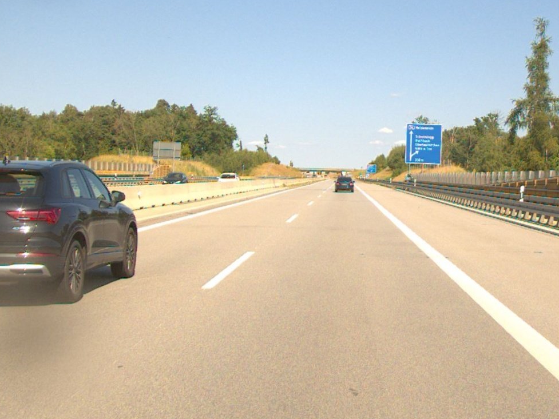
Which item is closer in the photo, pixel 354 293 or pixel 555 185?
pixel 354 293

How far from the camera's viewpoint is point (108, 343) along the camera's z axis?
331 inches

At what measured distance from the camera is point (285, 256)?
17322mm

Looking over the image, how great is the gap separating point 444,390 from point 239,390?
1459 mm

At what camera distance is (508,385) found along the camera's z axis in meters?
6.76

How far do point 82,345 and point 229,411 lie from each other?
2.62m

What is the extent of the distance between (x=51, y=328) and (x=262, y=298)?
298 cm

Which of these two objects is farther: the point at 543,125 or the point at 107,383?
the point at 543,125

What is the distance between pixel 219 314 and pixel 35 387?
361 cm

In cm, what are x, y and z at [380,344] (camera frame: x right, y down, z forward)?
(91, 116, 830)

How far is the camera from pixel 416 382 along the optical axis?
6788 millimetres

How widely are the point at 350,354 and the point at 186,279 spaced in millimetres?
5760

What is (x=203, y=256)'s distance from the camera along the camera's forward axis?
17.2 m

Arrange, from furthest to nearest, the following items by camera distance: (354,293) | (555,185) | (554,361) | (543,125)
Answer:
(543,125)
(555,185)
(354,293)
(554,361)

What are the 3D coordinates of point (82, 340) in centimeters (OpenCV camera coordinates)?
(-174, 111, 850)

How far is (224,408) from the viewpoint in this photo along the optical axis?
601 cm

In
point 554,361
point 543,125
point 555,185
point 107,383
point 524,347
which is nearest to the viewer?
point 107,383

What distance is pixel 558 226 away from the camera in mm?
26371

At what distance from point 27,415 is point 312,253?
12.3 metres

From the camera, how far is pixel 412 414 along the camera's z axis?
594cm

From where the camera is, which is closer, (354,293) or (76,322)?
(76,322)

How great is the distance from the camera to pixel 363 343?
329 inches

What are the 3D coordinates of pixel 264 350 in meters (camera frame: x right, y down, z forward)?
(-0.12, 1.15, 8.01)
